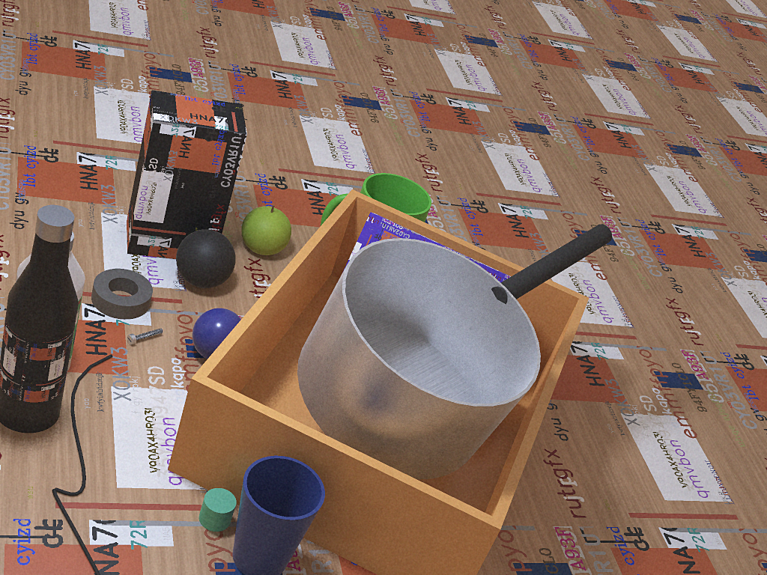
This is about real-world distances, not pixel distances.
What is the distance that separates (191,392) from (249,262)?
0.37m

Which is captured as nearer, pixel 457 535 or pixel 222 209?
pixel 457 535

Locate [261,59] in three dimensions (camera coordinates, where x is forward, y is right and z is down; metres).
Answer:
(1.789, -0.190, -0.355)

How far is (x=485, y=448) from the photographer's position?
1.23 m

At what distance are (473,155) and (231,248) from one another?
0.57 m

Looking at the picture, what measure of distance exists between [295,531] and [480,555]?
16.5 centimetres

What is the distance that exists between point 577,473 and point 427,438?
1.007 ft

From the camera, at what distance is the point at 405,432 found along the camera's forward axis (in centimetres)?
99.9

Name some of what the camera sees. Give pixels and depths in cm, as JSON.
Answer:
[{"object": "bolt", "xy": [134, 338], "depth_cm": 119.8}]

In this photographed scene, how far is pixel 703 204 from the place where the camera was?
6.032ft

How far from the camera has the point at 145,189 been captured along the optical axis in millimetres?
1267

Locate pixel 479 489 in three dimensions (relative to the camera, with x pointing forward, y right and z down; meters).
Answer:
(1.180, 0.098, 0.207)

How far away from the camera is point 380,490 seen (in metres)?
1.00

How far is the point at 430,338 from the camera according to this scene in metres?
1.18

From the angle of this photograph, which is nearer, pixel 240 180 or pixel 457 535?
pixel 457 535

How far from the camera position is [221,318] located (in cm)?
119.1

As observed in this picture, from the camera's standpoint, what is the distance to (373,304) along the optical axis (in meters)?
1.15

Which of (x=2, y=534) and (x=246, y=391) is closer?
(x=2, y=534)
